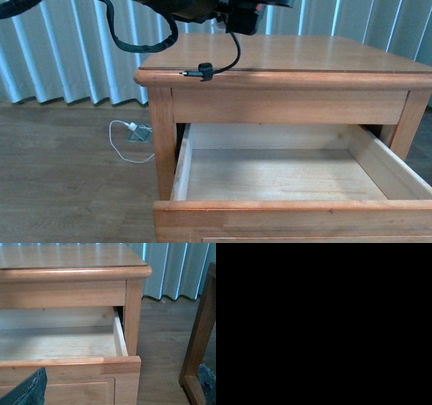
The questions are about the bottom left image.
what's the forward distance to the drawer located at <48, 342> from the fingertips along the approach axis
(Unit: metres)
0.336 metres
teleop check: sideways distance from claw to the drawer located at <48, 342>? (Unit: metres)
Left: 0.158 metres
